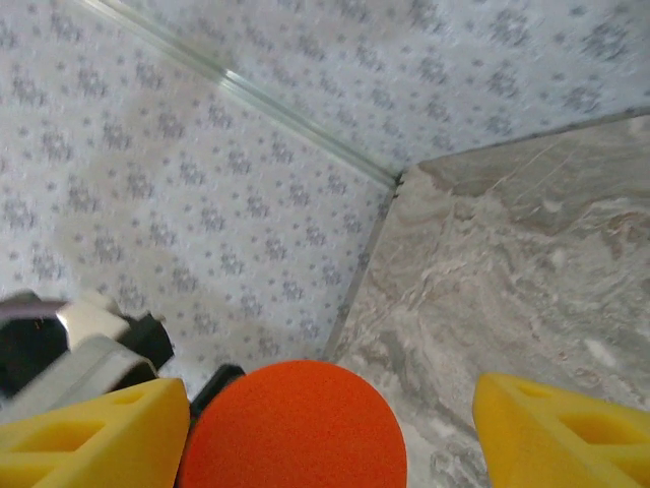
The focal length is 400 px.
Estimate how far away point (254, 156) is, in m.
0.739
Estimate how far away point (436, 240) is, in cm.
61.8
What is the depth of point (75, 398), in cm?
11.8
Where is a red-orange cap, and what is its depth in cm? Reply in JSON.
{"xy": [297, 424], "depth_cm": 9.3}
